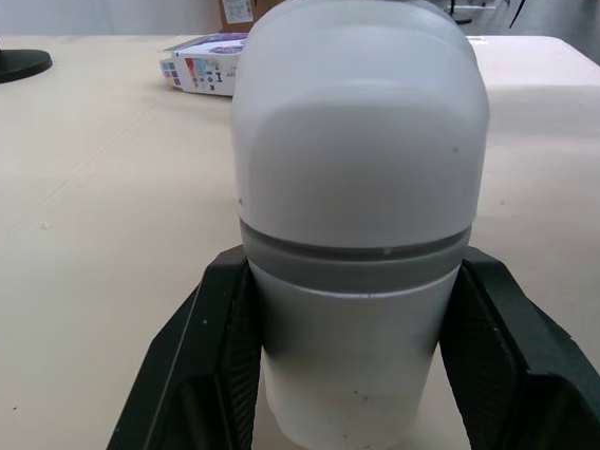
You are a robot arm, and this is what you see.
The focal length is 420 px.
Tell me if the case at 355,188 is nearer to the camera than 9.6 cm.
Yes
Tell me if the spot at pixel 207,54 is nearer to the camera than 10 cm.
No
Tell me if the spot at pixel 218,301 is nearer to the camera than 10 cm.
Yes
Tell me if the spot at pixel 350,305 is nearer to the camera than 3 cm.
No
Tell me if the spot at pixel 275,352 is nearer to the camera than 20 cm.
Yes
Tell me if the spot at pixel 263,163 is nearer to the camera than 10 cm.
Yes
